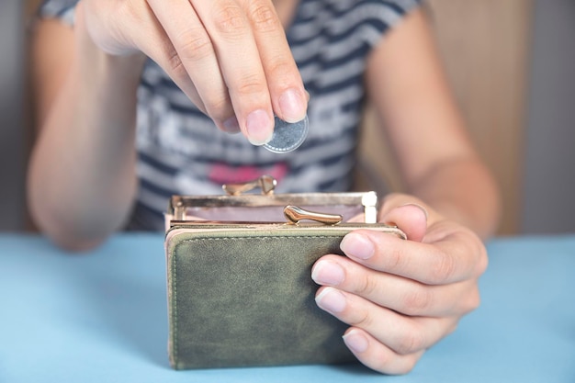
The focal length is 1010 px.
Work out how far the wallet at pixel (255, 275) is from the camera's viewpoint. Report lengths in centimetres.
Answer: 45.1
Need to know how long the gold clasp hardware at pixel (310, 215) is before moving on. Report lengths in centimetres.
Answer: 2.7
Jaw opening for the silver coin at pixel (287, 136) (centimetres)?
Answer: 2.3
